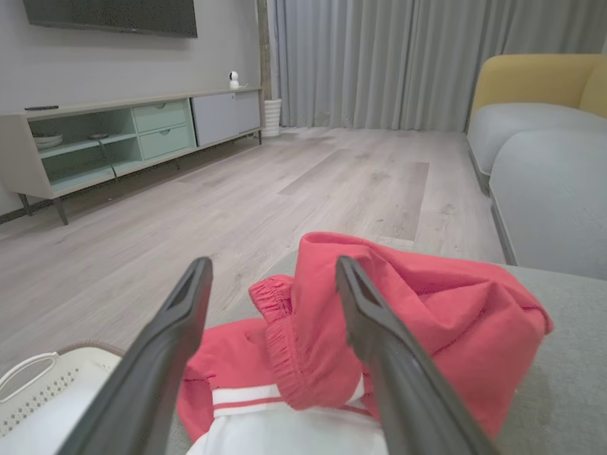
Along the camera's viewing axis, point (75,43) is 1538 mm out.
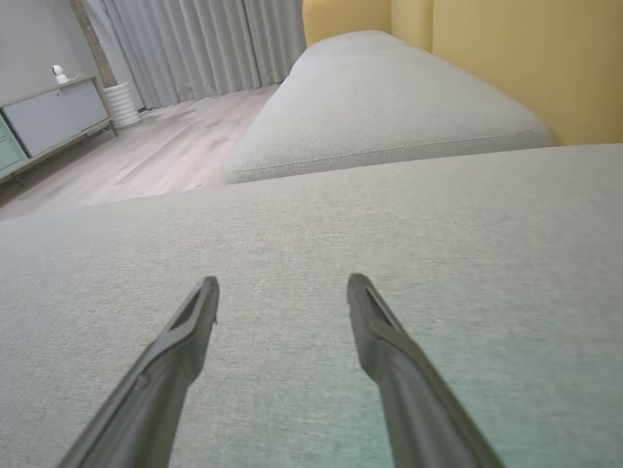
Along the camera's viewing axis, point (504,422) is 132 mm out.
